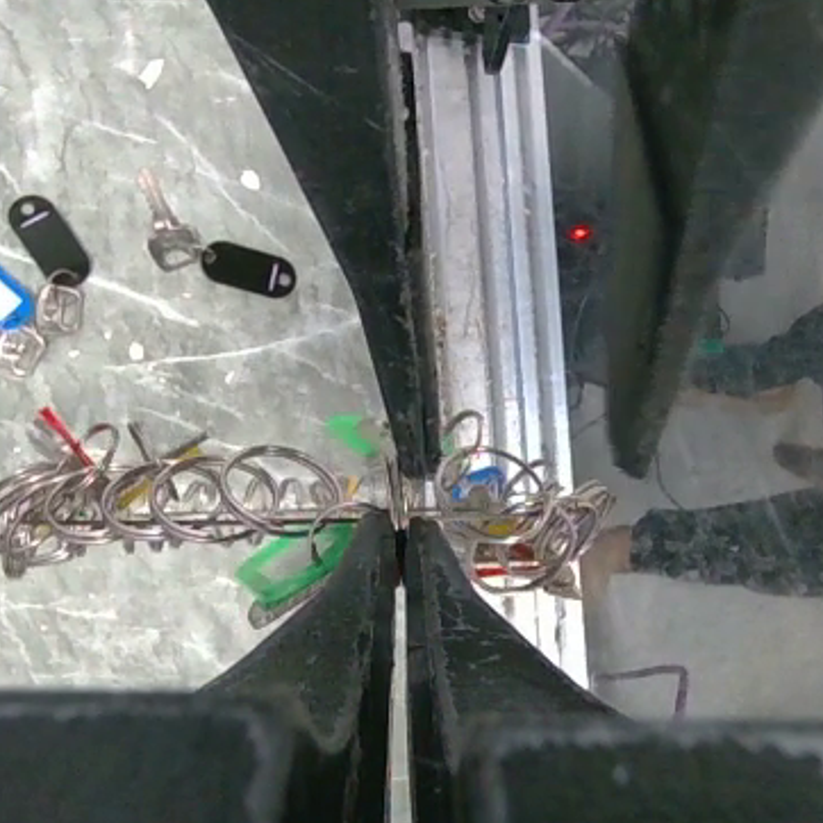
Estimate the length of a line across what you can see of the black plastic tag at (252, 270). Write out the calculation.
Physical size ≈ 4.9 cm
Opposite edges: (200, 256), (295, 282)
Apparent size = √((295 − 200)² + (282 − 256)²) = 98 px
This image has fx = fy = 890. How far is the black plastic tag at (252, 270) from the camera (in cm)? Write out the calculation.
Depth = focal length × physical size / apparent size = 890 × 4.9 / 98 = 44.5 cm
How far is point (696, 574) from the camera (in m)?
0.55
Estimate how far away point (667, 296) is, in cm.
11.6
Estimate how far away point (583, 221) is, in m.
0.53
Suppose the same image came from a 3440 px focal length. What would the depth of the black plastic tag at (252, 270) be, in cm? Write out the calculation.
Depth = focal length × physical size / apparent size = 3440 × 4.9 / 98 = 172.0 cm
